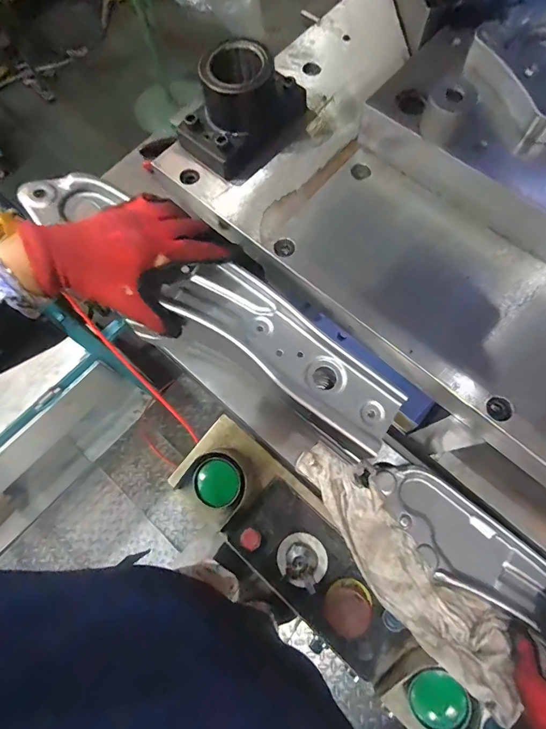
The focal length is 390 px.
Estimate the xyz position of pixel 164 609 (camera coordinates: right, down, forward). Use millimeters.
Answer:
(-61, 137, 222)

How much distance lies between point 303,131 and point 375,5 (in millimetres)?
214

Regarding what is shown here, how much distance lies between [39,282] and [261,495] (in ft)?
1.318

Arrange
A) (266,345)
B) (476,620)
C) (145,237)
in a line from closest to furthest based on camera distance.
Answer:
(145,237) → (266,345) → (476,620)

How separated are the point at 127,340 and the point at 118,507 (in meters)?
0.592

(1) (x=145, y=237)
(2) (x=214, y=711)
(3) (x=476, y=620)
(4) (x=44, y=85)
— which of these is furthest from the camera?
(4) (x=44, y=85)

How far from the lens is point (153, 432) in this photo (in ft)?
4.770

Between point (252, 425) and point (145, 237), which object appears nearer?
point (145, 237)

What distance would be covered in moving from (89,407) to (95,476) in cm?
40.7

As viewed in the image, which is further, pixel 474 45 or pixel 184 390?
pixel 184 390

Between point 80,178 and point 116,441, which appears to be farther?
point 116,441

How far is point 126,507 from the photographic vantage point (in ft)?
4.586

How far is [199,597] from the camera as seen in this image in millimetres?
247

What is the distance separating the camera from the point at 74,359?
3.356ft

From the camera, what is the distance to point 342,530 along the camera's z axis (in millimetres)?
523

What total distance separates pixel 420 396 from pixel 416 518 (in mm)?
158

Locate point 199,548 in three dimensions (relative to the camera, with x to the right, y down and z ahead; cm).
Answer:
(-24.1, 60.0, 128.9)

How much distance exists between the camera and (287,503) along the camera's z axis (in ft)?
1.863

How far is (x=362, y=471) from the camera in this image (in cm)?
54.0

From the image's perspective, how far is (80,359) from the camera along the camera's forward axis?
101.8 centimetres

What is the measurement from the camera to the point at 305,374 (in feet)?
1.332

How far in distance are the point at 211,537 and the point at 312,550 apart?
2.786 feet

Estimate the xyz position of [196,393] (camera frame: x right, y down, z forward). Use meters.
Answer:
(-0.295, 0.113, 1.522)
